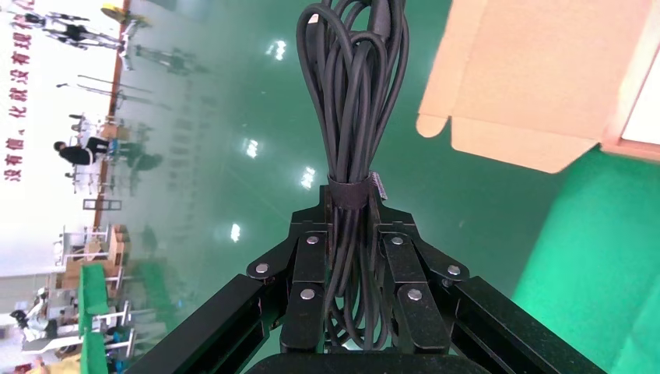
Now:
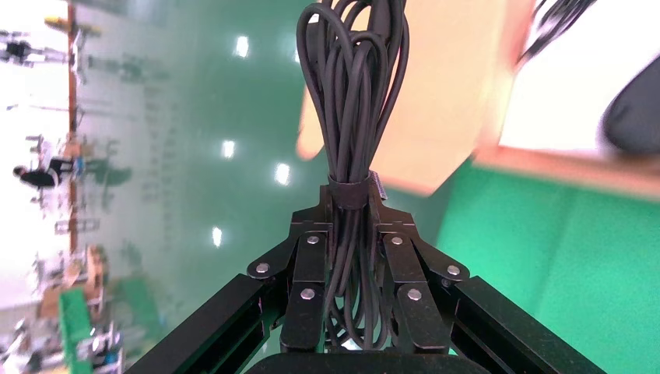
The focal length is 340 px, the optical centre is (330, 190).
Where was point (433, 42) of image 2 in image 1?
[565, 46]
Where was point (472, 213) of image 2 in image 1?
[587, 198]
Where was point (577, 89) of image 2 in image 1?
out of view
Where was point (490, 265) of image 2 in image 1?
[601, 245]
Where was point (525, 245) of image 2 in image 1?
[642, 229]
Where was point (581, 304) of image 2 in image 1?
out of view
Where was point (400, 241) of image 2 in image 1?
on the gripper
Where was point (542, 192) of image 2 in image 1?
out of view
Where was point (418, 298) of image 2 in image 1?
on the gripper
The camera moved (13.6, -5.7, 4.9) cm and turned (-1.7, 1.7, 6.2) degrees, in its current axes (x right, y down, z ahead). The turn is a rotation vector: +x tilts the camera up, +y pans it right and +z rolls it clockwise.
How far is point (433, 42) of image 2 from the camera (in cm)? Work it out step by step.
Same point in image 1: (565, 46)
Lens distortion: small
Corrected for the turn = (565, 46) rotated by (1.7, -1.7, -6.2) degrees = (536, 13)
Shift in x = 536 - 433 = 103 px
Pixels from centre = 536 - 330 = 206 px
Depth = (focal length * move right - pixels from centre * move ahead) / shift = (340 * 13.6 - 206 * 4.9) / 103 = (4624 - 1009.4) / 103 = 3614.6 / 103 = 35.1 cm
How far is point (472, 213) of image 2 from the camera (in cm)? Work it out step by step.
Same point in image 1: (587, 198)
Lens distortion: small
Corrected for the turn = (587, 198) rotated by (1.7, -1.7, -6.2) degrees = (571, 161)
Shift in x = 571 - 472 = 99 px
Pixels from centre = 571 - 330 = 241 px
Depth = (focal length * move right - pixels from centre * move ahead) / shift = (340 * 13.6 - 241 * 4.9) / 99 = (4624 - 1180.9) / 99 = 3443.1 / 99 = 34.8 cm
